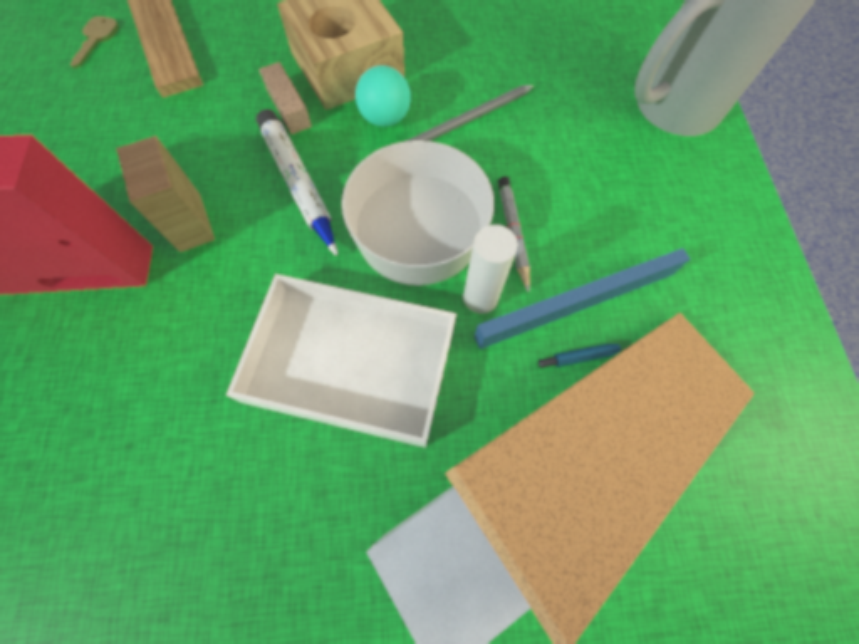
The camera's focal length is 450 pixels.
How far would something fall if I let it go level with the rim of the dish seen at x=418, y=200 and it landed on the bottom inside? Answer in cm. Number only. 3
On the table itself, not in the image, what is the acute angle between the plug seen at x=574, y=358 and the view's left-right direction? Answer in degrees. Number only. 11
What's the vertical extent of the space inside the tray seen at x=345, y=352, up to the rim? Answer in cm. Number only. 2
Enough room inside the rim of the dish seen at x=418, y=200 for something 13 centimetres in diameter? no
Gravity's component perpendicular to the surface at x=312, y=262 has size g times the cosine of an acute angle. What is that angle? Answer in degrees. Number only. 0
